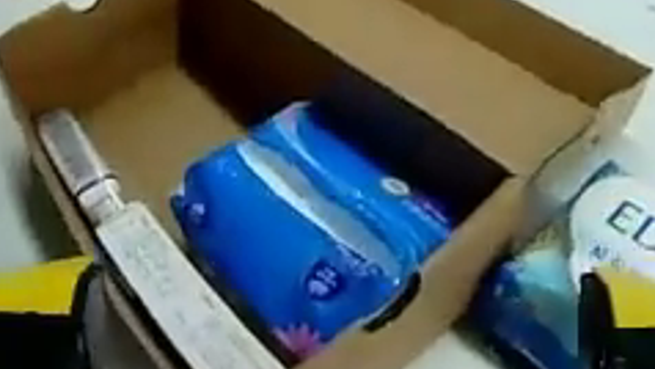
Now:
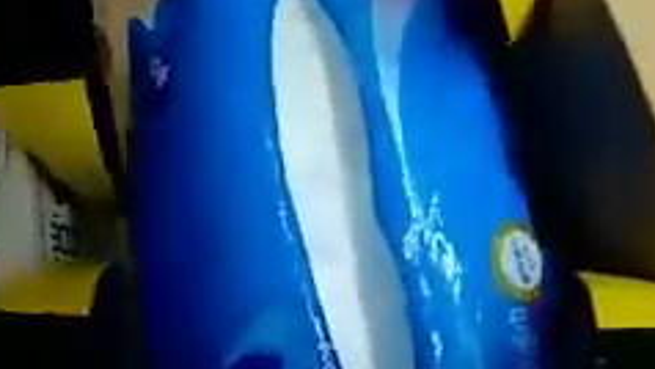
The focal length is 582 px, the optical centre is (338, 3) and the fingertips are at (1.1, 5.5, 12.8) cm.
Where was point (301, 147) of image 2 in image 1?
[284, 191]
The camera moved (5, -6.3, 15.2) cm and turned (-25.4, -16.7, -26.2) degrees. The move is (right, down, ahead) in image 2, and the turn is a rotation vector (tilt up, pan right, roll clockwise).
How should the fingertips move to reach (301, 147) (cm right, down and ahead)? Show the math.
Match in image 1: (284, 191)
Lens distortion: small
Corrected for the turn = (284, 191) rotated by (25.4, 16.7, 26.2) degrees = (434, -69)
Parallax in y = -69 − 147 = -216 px
Pixels from centre = -69 − 3 = -72 px
Depth = (focal length × move down − pixels from centre × move ahead) ÷ parallax = (582 × (-6.3) − (-72) × 15.2) ÷ (-216) = (-3666.6 − (-1094.4)) ÷ (-216) = -2572.2 ÷ (-216) = 11.9 cm
Right of the camera = (x − centre x) × depth ÷ focal length = (301 − 338) × 11.9 ÷ 582 = -0.8 cm
Down from the camera = (y − centre y) × depth ÷ focal length = (147 − 3) × 11.9 ÷ 582 = 2.9 cm
Offset = (right, down, depth) − fingertips = (-0.8, 2.9, 11.9) − (1.1, 5.5, 12.8) = (-1.9, -2.6, -0.9) cm
Is that point where the fingertips would close? no
